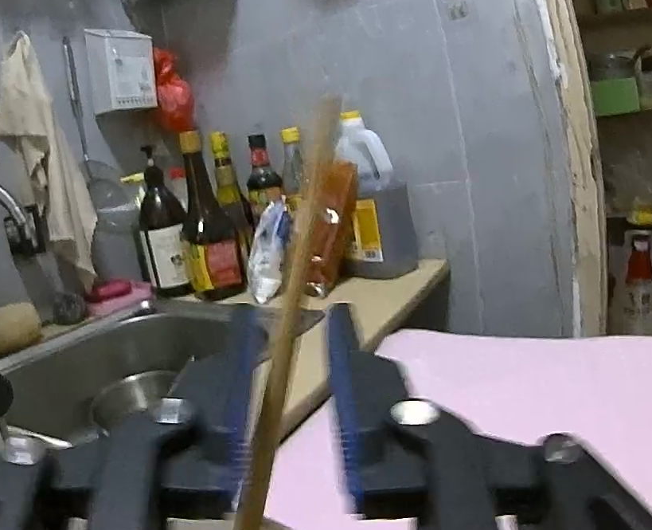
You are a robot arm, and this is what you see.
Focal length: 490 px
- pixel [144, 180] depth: 86 centimeters
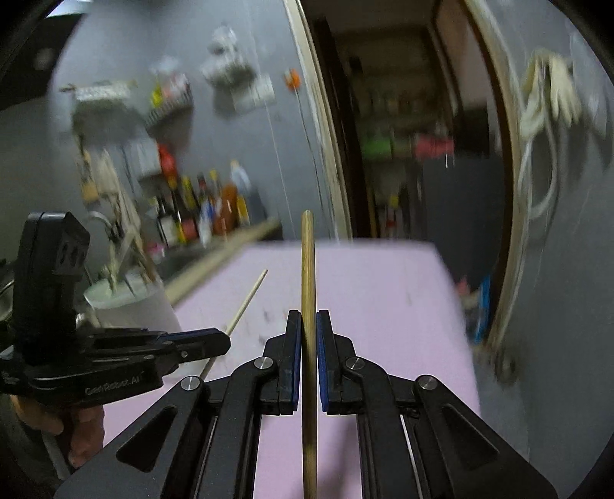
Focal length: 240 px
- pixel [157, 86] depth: 71 centimeters
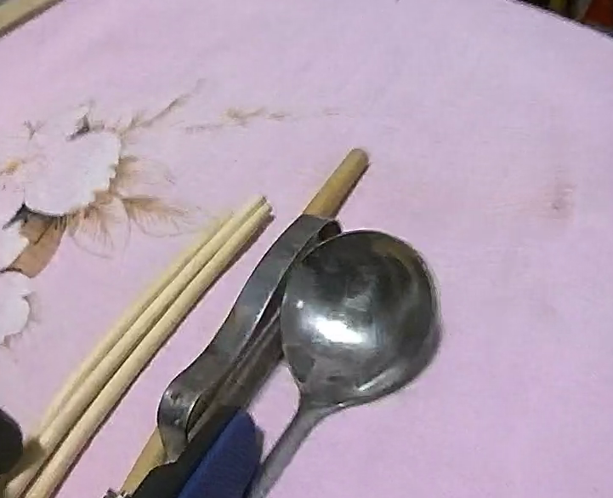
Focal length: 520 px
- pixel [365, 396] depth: 13 centimeters
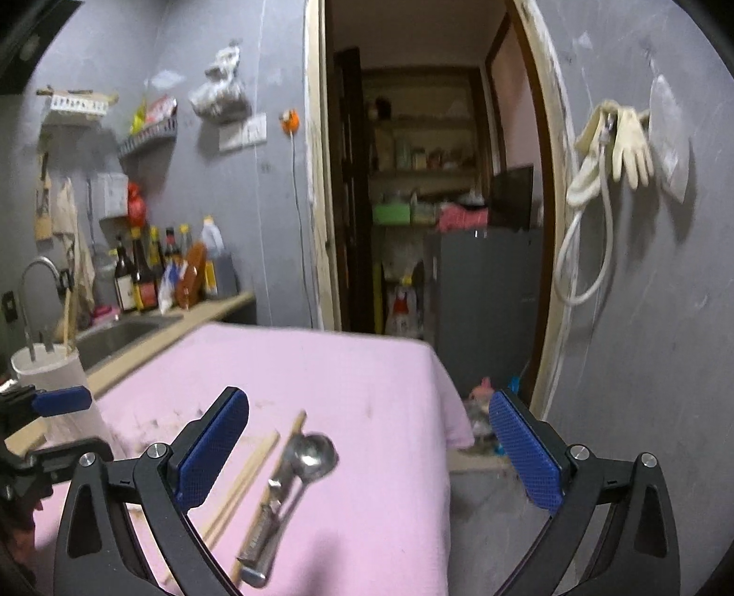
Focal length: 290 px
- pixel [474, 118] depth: 161 centimeters
